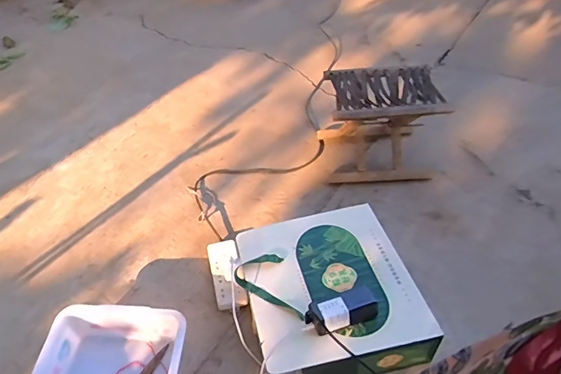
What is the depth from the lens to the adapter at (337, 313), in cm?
85.9
